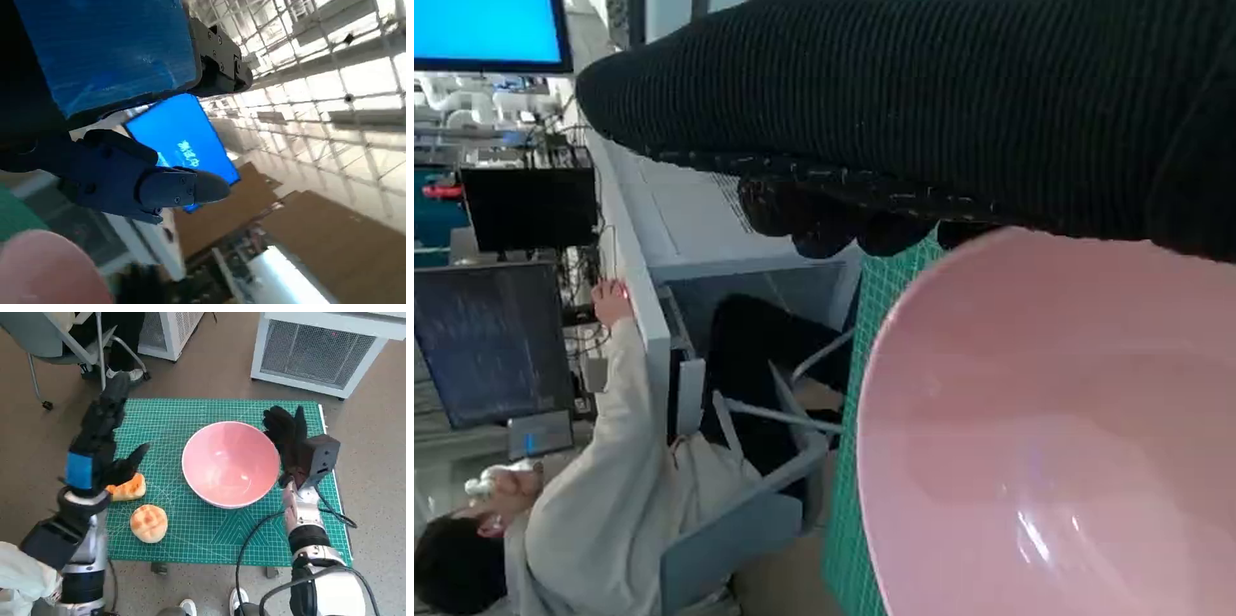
Operator: Distance of the spot at pixel column 899, row 494 from camera < 100 mm?
Robot: No.
Operator: Which one's nearer, the spot at pixel column 986, row 259 or the spot at pixel column 1132, row 539?
Robot: The spot at pixel column 986, row 259.
Operator: Tell me the distance from the viewpoint to the spot at pixel column 449, row 542.
Robot: 993 mm.
Operator: what depth is the spot at pixel column 1157, row 341 at
Robot: 121 mm.
Operator: What's the distance to the spot at pixel column 1059, row 349 from the camera position?
Robot: 136 mm.
